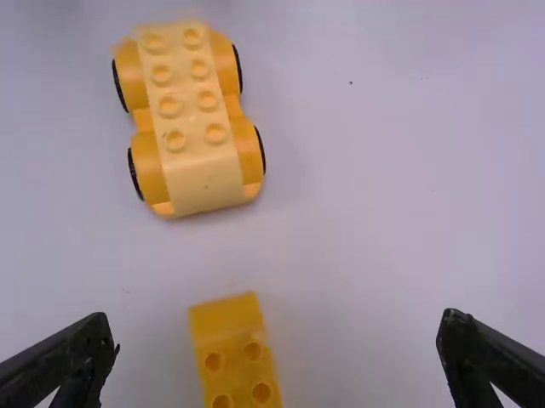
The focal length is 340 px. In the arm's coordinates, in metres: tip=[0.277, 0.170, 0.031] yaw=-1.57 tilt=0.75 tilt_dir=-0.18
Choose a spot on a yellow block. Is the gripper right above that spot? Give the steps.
Yellow block: at (234, 352)
Going straight down, the gripper lands at: (258, 321)
Error right in the picture ~ -0.009 m
Error up in the picture ~ -0.012 m
Picture right, in the arm's axes = (cos(yaw), sin(yaw)) = (cos(-1.57), sin(-1.57)) = (0.001, -1.000)
Picture up, in the arm's axes = (-sin(yaw), cos(yaw)) = (1.000, 0.001)
Move = error right * picture right + error up * picture up = -0.009 * (0.001, -1.000) + (-0.012) * (1.000, 0.001) = (-0.012, 0.009) m
Goal = tip + move = (0.277, 0.170) + (-0.012, 0.009) = (0.265, 0.179) m
Distance to move = sqrt((-0.012)**2 + 0.009**2) = 0.015 m
Lined up (within 0.02 m)? 0.015 < 0.02, so yes
